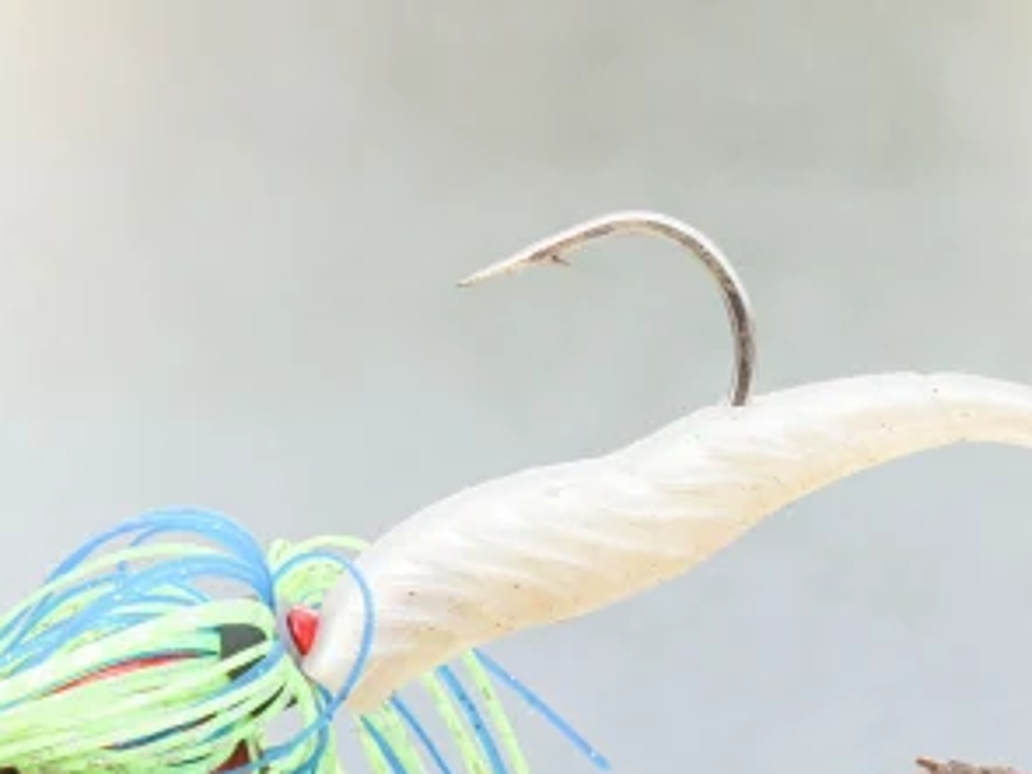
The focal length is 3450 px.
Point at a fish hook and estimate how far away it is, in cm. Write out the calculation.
Pixel: (662, 229)
Endpoints: (547, 236), (750, 316)
Apparent size = sqrt((750 - 547)^2 + (316 - 236)^2) = 218 px
Actual size: about 1.9 cm
Distance = focal length * actual size / apparent size = 3450 * 1.9 / 218 = 30.1 cm
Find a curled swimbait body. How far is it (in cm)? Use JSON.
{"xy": [753, 478], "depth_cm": 29.7}
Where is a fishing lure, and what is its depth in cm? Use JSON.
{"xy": [495, 579], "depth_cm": 29.5}
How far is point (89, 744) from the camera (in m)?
0.28
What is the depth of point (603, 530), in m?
0.29
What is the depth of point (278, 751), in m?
0.29
